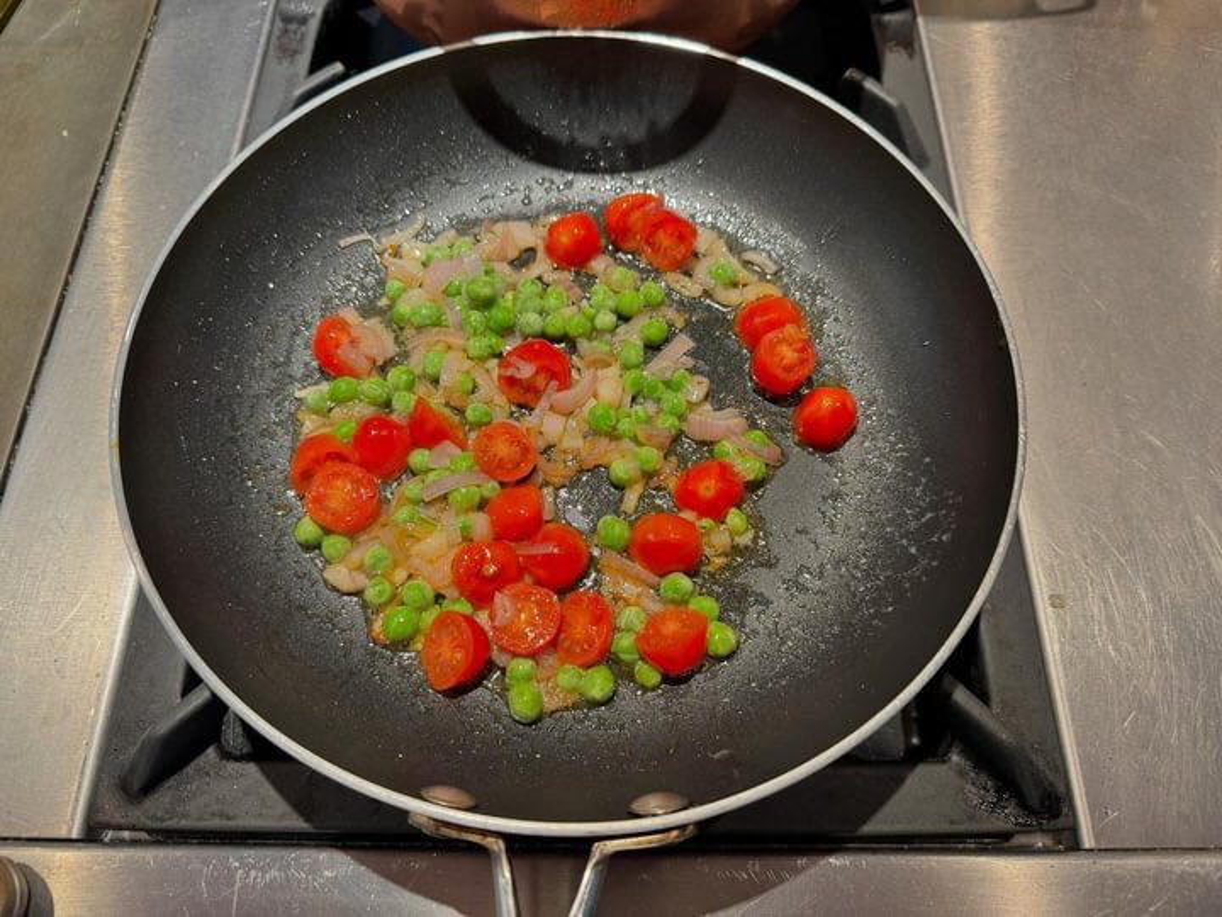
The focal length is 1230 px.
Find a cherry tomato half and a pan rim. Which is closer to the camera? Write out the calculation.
Cherry tomato half: pixel (454, 651), depth ≈ 42.3 cm
Pan rim: pixel (543, 824), depth ≈ 36.5 cm
Comparison: 36.5 < 42.3
Closer to the camera: pan rim
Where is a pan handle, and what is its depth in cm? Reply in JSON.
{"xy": [588, 873], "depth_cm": 35.7}
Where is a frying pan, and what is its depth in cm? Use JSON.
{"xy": [818, 515], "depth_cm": 46.2}
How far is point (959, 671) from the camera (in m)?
0.428
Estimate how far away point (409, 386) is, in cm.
48.3
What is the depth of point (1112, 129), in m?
0.552
